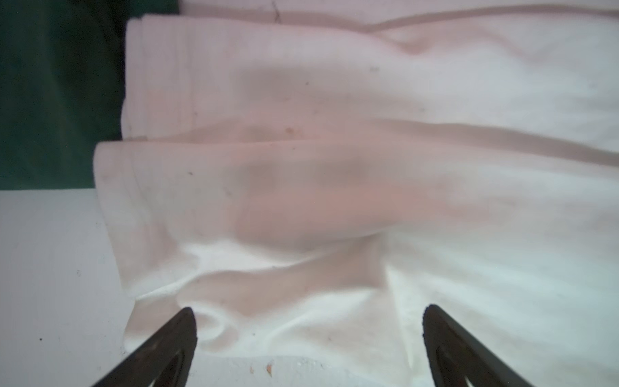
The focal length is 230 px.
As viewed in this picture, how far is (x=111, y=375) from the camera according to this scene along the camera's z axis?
61mm

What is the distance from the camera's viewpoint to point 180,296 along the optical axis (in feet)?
0.45

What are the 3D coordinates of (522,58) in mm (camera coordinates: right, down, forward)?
(101, -60, 109)

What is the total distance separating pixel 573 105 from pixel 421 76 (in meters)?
0.07

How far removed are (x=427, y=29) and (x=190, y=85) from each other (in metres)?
0.12

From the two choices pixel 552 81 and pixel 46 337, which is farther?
pixel 46 337

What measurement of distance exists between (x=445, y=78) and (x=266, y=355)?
7.12 inches

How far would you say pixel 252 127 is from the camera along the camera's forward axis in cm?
12.5

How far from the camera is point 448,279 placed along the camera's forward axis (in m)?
0.13

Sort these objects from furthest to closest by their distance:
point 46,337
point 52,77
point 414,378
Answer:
point 46,337, point 414,378, point 52,77

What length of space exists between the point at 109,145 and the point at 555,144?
0.22m

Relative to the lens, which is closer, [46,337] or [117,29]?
[117,29]

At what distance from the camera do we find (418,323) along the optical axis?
132mm

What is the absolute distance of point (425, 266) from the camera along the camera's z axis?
12.7cm

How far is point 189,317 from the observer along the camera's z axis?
89 millimetres

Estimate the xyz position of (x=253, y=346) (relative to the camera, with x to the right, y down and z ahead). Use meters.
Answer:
(-0.034, 0.088, 0.139)

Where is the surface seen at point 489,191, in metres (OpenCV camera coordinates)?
(0.091, -0.001, 0.116)

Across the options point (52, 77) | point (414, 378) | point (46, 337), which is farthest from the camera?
point (46, 337)

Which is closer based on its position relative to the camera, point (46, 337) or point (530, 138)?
point (530, 138)

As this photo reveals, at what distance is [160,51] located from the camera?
120 mm

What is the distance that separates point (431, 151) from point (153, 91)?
0.15 m

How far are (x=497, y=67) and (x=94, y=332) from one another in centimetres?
29.4

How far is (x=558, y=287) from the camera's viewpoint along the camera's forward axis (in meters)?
0.12
